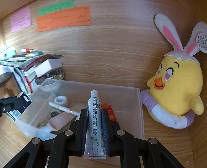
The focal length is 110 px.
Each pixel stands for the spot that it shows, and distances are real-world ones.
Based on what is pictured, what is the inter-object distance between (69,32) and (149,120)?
35.0cm

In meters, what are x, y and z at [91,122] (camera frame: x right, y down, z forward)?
(-0.011, 0.039, 0.100)

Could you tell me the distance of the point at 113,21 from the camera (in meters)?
0.257

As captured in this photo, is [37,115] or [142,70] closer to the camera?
[37,115]

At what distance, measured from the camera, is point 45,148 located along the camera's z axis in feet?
0.195

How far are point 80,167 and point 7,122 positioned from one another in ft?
0.865

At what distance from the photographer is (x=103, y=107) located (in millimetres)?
256

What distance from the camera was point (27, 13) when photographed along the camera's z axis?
259mm

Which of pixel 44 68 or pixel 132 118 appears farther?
pixel 44 68

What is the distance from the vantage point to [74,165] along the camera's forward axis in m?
0.157

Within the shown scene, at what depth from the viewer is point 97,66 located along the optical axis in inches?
13.49

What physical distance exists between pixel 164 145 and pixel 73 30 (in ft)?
1.313

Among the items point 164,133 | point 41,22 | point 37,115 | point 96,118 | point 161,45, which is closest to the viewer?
point 96,118

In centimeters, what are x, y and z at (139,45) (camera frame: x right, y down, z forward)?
(10.5, -11.1, 28.0)

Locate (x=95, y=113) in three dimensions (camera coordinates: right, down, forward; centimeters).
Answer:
(-0.9, 3.1, 10.9)

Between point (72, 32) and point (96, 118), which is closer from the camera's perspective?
point (96, 118)

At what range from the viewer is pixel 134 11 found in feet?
0.747

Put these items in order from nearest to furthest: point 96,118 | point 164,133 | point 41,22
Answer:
point 96,118
point 164,133
point 41,22

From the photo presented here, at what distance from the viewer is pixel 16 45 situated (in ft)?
1.130

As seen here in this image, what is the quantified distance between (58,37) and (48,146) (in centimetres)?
33.8

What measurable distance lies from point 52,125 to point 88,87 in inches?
5.10

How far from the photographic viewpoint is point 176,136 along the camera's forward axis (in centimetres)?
20.0

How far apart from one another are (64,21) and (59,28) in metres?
0.031
